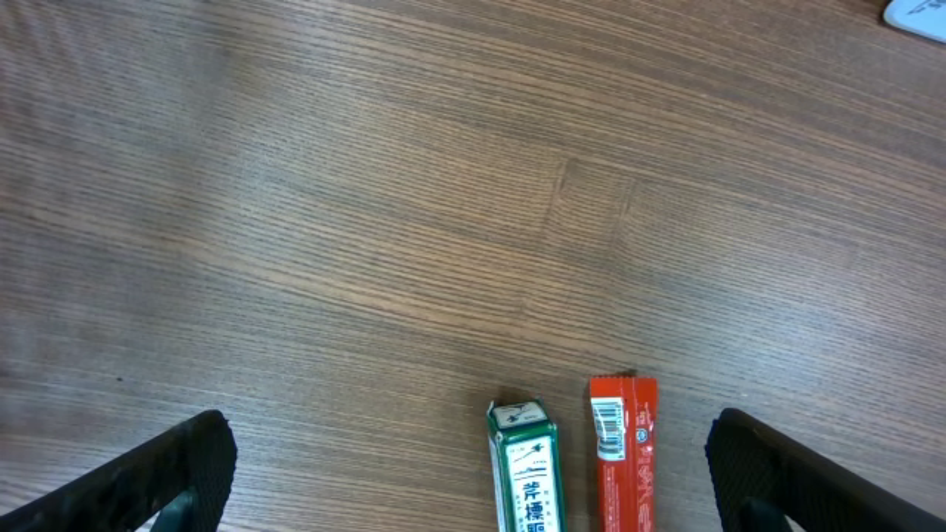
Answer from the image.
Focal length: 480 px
three-part TCP move to the red stick pack at (624, 458) (inches; count left and up and forward as positive):
-3, -5, +4
three-part TCP move to the green box at (525, 481) (inches; use signs: + is left and up and forward):
-1, -5, +3
